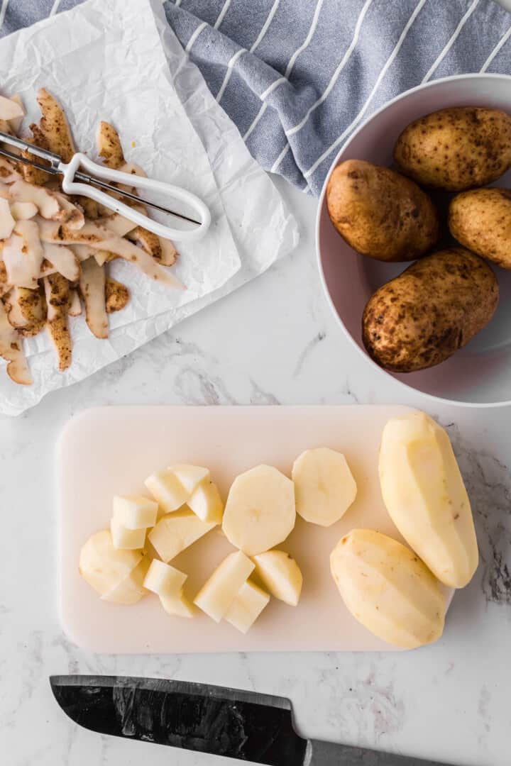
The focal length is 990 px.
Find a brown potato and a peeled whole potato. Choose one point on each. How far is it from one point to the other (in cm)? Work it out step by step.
Brown potato: at (430, 310), depth ≈ 60.4 cm
Peeled whole potato: at (429, 496), depth ≈ 67.7 cm
Difference across the image ≈ 12.2 cm
Depth difference = 67.7 - 60.4 = 7.3 cm
Total distance = √(difference across the image² + depth difference²) = √(12.2² + 7.3²) = 14.2 cm
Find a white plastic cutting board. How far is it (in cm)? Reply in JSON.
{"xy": [225, 451], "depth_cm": 73.8}
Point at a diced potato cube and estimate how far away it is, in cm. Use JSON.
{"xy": [223, 585], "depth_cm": 71.0}
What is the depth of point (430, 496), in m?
0.677
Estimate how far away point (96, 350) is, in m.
0.732
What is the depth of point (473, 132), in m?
0.615
